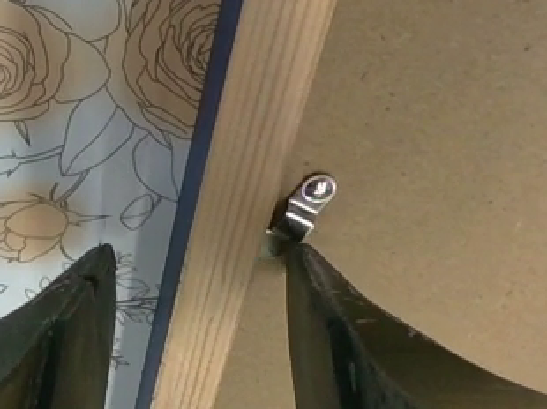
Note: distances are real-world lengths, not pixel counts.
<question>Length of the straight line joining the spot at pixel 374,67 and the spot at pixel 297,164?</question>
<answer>1in</answer>
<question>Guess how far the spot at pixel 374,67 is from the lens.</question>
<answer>5in</answer>
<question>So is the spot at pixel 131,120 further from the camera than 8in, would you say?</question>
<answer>no</answer>
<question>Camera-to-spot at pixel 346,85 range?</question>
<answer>5in</answer>
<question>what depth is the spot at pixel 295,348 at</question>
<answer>5in</answer>
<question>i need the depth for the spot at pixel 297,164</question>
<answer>6in</answer>
